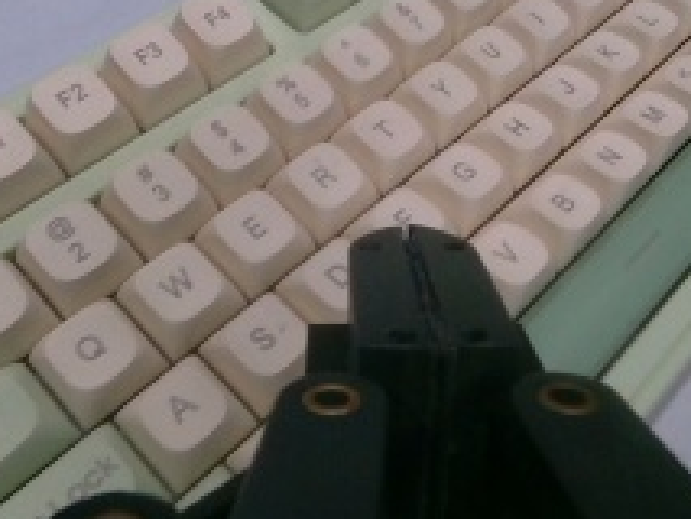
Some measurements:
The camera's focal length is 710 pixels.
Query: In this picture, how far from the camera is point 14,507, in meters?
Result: 0.110 m or so.
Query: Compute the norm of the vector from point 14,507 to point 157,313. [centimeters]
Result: Around 3.8 cm, point to point.
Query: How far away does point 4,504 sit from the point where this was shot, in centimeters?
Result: Close to 11.1 cm.
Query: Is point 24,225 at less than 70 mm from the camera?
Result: No
